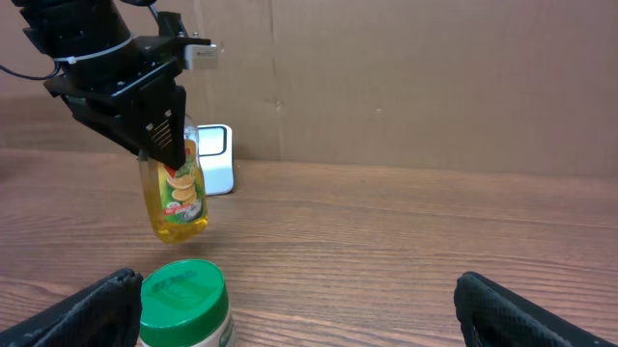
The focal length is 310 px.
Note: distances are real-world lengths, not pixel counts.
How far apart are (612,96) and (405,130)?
0.32 meters

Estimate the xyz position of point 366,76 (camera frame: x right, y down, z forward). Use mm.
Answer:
(108, -171, 560)

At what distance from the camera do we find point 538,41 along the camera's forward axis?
488mm

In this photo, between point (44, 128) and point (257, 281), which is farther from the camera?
point (44, 128)

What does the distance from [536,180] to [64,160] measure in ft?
3.17

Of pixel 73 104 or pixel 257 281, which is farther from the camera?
pixel 257 281

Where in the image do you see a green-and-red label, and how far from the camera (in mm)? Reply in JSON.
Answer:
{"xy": [176, 201], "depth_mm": 324}

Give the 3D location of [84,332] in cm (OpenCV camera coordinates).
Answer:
(-5.1, 3.7, 7.1)

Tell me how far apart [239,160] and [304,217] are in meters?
0.27

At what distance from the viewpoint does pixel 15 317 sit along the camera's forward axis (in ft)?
1.03

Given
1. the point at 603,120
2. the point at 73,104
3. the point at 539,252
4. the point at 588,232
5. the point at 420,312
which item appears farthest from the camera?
the point at 603,120

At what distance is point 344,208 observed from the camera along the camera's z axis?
485mm

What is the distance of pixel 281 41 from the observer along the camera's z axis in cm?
56.3

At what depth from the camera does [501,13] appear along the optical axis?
1.584 ft

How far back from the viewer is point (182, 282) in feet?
0.78

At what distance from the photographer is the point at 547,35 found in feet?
1.58

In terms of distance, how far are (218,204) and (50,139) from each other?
0.57 metres

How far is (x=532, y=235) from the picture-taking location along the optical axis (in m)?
0.41
